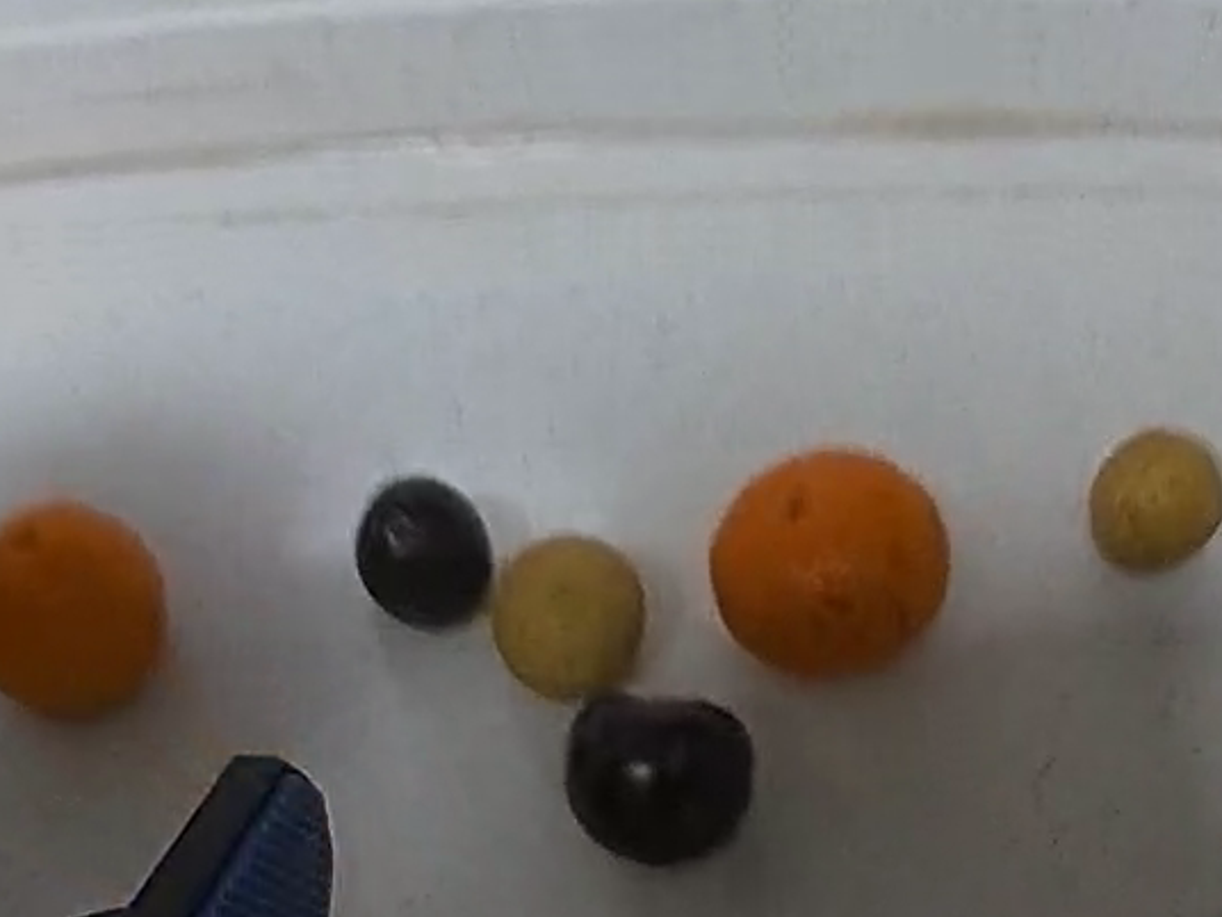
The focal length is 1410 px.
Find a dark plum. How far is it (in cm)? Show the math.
Position in the image: (657, 776)
Opposite edges: (567, 773), (753, 790)
Apparent size = sqrt((753 - 567)**2 + (790 - 773)**2) = 187 px
Physical size ~ 3.0 cm
Depth = focal length * physical size / apparent size = 1410 * 3.0 / 187 = 22.6 cm
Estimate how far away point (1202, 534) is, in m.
0.261
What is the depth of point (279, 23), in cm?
35.1
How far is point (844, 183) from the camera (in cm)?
36.7
